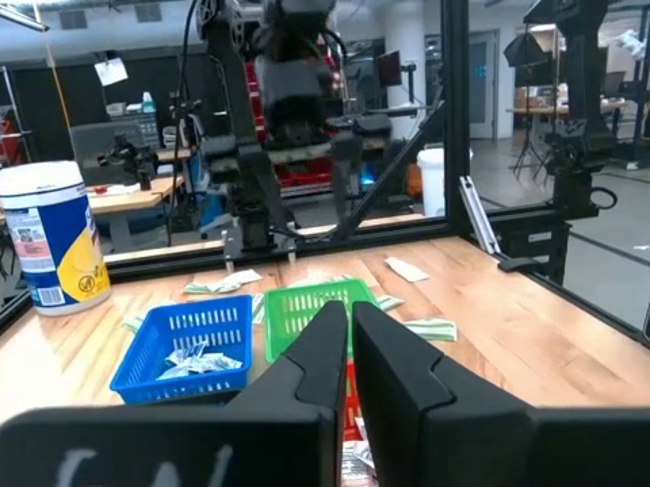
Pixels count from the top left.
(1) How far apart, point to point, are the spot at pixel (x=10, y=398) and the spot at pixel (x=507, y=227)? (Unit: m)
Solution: 0.764
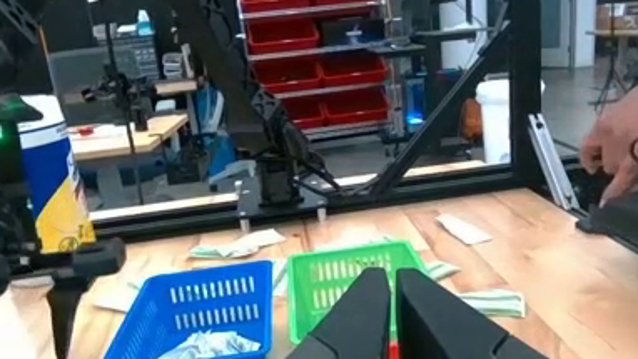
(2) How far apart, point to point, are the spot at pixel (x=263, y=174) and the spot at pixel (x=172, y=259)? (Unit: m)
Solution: 0.168
